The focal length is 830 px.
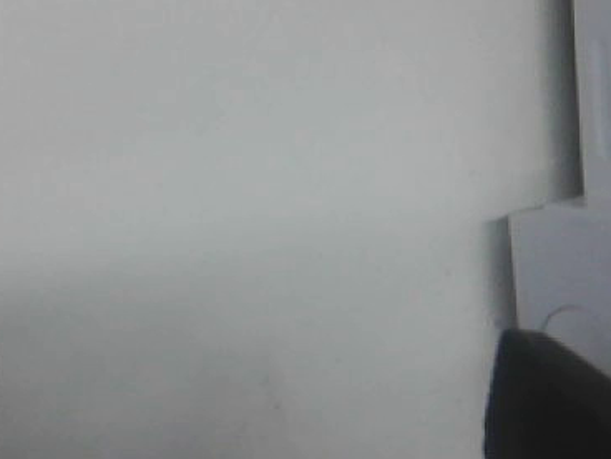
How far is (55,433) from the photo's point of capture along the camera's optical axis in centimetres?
24.6

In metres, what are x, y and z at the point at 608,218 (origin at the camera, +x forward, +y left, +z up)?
(0.257, -0.090, 0.004)

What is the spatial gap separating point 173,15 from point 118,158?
4.7 cm

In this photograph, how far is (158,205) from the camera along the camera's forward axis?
0.834 feet

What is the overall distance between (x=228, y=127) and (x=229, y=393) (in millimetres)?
86

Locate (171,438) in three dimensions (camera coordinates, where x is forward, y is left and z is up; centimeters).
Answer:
(26.4, 4.2, -6.5)

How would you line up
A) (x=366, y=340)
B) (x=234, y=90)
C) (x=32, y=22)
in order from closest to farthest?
(x=32, y=22) < (x=234, y=90) < (x=366, y=340)

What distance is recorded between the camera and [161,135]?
9.93 inches

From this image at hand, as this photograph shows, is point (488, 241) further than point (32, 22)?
Yes

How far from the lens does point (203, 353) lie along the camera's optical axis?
0.874 ft

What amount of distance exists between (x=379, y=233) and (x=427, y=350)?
48mm

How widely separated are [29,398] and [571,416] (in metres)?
0.182

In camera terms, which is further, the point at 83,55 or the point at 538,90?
the point at 538,90

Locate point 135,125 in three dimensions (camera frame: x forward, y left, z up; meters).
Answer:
(0.248, 0.052, 0.032)

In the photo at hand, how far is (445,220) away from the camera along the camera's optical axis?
306 mm

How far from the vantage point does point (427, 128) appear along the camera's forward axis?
299mm

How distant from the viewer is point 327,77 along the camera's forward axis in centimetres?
27.8

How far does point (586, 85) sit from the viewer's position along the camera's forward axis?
274 millimetres

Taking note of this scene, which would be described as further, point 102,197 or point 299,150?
point 299,150

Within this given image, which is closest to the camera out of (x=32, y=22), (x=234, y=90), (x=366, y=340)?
(x=32, y=22)

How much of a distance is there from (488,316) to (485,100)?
8.0cm

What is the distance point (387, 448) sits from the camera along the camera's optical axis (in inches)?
11.94

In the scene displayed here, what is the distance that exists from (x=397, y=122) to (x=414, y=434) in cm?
11.2
